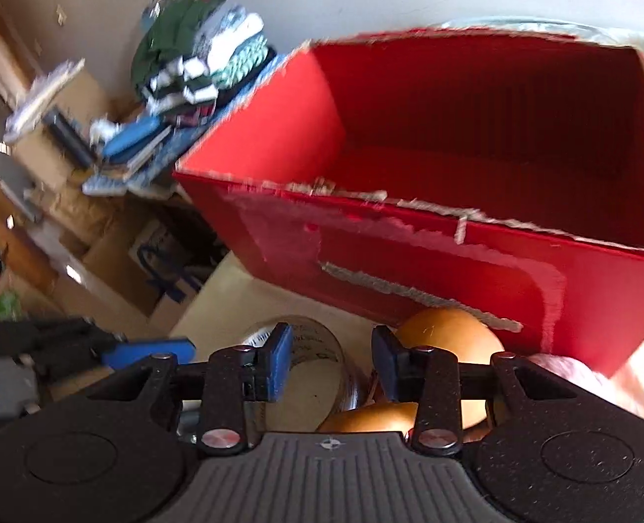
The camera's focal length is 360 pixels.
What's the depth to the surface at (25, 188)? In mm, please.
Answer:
2587 millimeters
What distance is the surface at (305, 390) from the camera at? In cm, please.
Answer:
24.0 centimeters
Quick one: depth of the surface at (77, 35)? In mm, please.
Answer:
1068 millimeters
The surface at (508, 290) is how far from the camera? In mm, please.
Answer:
141 millimeters
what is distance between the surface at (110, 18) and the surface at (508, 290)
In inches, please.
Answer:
55.1 inches
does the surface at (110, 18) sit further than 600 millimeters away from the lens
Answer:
yes
